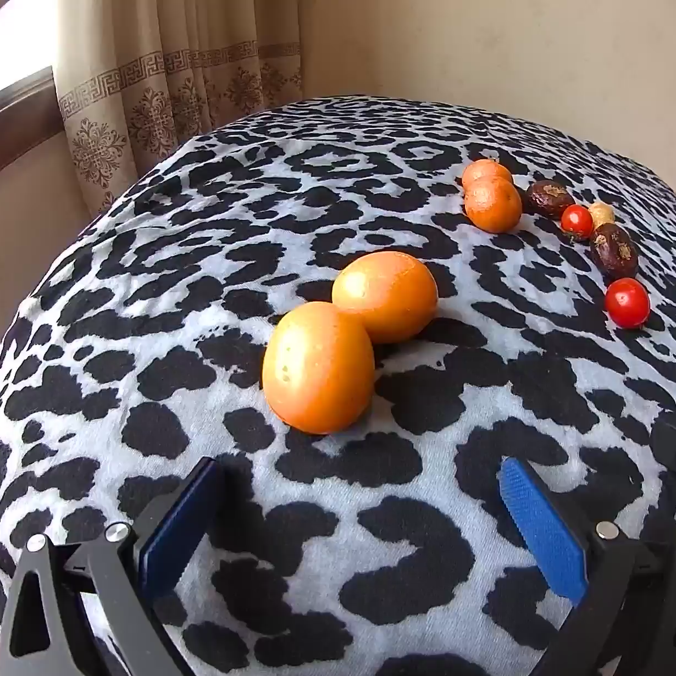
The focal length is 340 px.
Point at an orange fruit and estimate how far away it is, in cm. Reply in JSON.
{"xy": [317, 368], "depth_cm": 9.8}
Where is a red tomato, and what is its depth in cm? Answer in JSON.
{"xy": [626, 301], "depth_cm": 14.3}
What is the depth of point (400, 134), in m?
0.306
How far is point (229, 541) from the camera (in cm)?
9.1
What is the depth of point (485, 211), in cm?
18.6
